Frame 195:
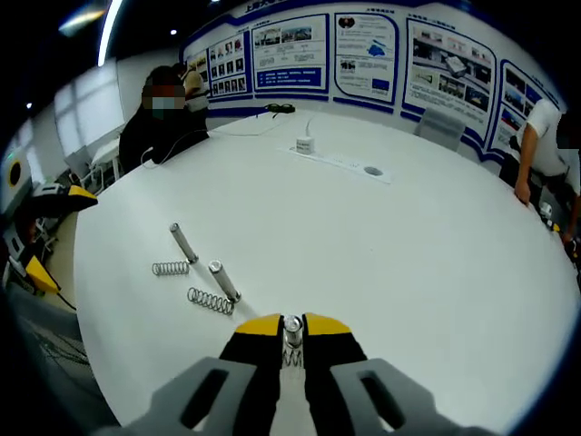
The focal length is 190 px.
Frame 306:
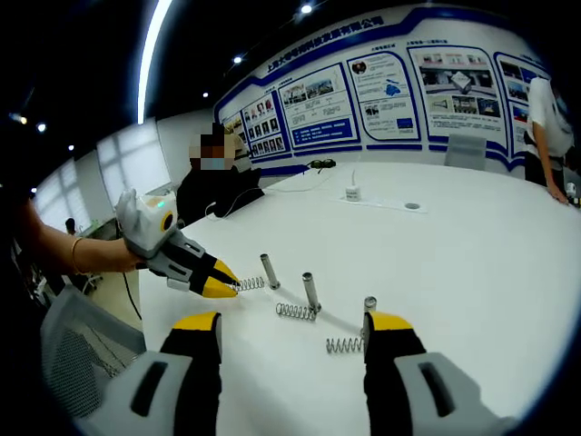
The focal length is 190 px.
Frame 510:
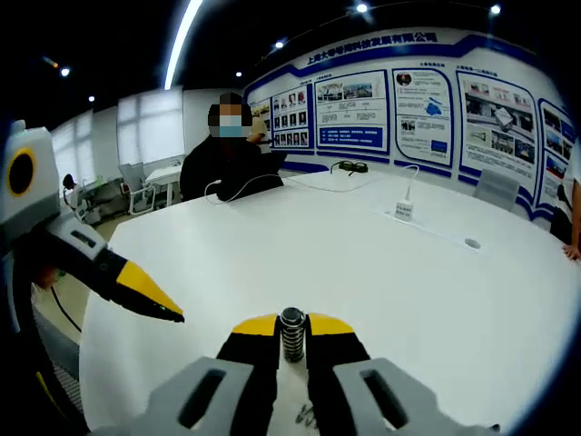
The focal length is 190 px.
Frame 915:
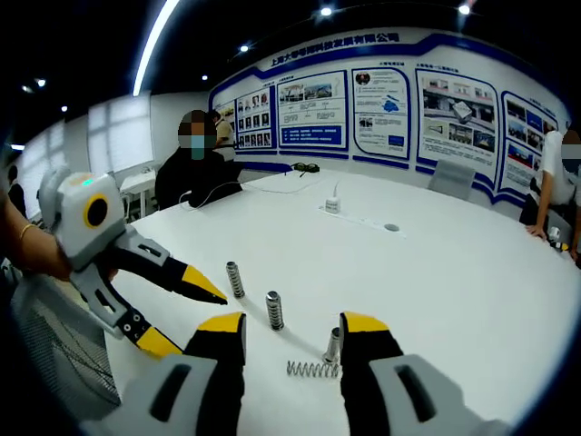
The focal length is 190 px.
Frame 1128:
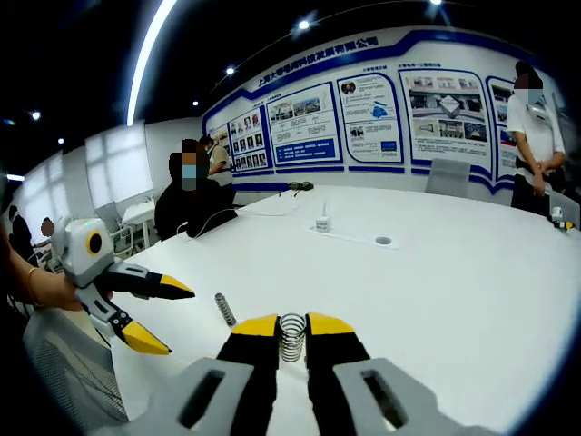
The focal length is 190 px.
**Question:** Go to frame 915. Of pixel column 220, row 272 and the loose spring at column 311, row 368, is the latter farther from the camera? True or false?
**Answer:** false

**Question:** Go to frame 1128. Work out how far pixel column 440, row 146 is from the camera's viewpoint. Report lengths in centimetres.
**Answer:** 138.8

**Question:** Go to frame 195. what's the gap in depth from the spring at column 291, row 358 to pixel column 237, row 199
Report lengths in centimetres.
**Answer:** 17.5

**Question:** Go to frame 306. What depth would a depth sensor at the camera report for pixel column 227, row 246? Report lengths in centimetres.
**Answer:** 44.5

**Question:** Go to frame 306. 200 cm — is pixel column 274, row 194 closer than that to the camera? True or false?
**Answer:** true

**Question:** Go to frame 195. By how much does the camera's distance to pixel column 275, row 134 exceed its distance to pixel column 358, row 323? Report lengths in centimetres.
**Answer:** 41.5

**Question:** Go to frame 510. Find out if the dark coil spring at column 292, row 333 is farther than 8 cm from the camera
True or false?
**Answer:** true

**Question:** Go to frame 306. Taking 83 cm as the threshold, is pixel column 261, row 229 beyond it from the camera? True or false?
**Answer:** false

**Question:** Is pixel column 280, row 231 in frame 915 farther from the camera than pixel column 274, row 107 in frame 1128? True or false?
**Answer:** false

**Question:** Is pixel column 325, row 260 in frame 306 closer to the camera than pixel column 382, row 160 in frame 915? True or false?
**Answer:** true

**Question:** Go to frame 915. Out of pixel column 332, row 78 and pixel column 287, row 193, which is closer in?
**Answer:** pixel column 287, row 193

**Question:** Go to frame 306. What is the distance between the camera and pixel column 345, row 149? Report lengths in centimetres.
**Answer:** 230.4

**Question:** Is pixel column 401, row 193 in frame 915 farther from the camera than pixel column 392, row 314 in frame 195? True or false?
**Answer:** true

